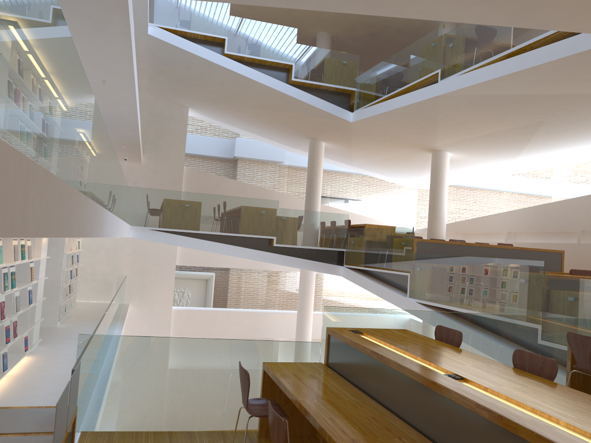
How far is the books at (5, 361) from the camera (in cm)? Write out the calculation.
Edges: (5, 351), (5, 371)
Physical size ≈ 23.9 cm
Size in the image = 371 - 351 = 20 px
Focal length ≈ 510 px
Distance = focal length * physical size / size in the image = 510 * 23.9 / 20 = 609.5 cm
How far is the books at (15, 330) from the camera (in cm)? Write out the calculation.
Edges: (15, 320), (15, 338)
Physical size ≈ 22.5 cm
Size in the image = 338 - 320 = 18 px
Distance = focal length * physical size / size in the image = 510 * 22.5 / 18 = 637.5 cm
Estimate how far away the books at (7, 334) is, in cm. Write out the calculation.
Edges: (7, 325), (7, 343)
Physical size ≈ 22.8 cm
Size in the image = 343 - 325 = 18 px
Distance = focal length * physical size / size in the image = 510 * 22.8 / 18 = 646.0 cm
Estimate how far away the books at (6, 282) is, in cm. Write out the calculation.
Edges: (5, 272), (6, 291)
Physical size ≈ 22.2 cm
Size in the image = sqrt((6 - 5)^2 + (291 - 272)^2) = 19 px
Distance = focal length * physical size / size in the image = 510 * 22.2 / 19 = 595.9 cm
